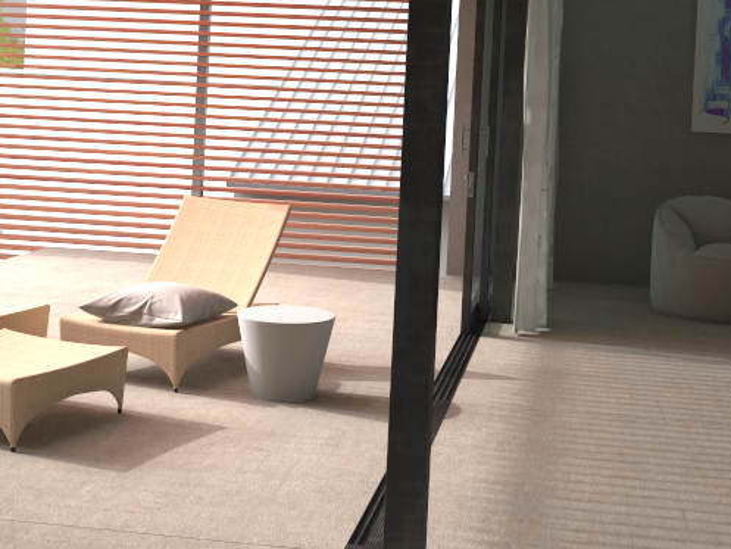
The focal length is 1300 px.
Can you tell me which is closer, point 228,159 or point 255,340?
point 255,340

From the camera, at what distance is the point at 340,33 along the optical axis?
1686 centimetres

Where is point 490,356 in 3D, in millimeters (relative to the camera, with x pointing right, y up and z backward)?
(704, -456, -7410)

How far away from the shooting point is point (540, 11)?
25.7 feet

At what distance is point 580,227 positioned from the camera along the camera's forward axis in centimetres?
1027

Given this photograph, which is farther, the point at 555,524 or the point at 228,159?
the point at 228,159

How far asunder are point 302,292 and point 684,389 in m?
3.37

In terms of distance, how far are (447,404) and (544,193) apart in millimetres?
2264

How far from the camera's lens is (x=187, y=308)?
6.49 metres

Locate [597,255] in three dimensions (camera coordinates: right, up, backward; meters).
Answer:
(1.84, 0.15, -10.28)

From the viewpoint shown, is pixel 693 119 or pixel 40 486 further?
pixel 693 119

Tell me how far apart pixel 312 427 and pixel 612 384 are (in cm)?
180

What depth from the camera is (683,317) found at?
29.1 feet

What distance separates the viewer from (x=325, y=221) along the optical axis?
1383cm

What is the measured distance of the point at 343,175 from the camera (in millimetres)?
10601

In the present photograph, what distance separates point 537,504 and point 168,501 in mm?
1343

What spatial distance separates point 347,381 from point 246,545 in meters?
2.36

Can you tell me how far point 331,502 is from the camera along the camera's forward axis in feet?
16.1

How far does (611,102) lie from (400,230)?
254 inches

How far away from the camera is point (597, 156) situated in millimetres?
10170

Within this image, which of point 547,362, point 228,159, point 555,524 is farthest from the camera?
point 228,159

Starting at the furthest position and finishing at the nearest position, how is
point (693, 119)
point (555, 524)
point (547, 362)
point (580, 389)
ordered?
1. point (693, 119)
2. point (547, 362)
3. point (580, 389)
4. point (555, 524)

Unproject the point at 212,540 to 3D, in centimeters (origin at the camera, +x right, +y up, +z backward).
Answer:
(-50, -87, -448)
